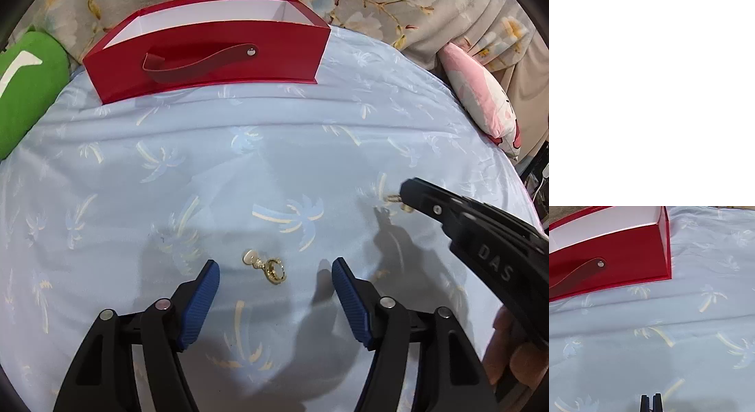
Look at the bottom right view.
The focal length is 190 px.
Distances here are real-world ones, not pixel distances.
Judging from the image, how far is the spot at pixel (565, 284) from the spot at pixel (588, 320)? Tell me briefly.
approx 8.0 cm
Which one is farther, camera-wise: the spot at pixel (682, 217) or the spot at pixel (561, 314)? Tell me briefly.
It's the spot at pixel (682, 217).
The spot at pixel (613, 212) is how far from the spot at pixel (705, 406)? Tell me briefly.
My estimate is 47.1 cm.
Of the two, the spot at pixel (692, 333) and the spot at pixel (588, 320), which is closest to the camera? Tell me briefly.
That's the spot at pixel (692, 333).
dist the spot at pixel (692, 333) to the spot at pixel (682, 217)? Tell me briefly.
Just about 34.3 cm.
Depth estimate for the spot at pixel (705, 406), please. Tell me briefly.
Roughly 13.4 cm.
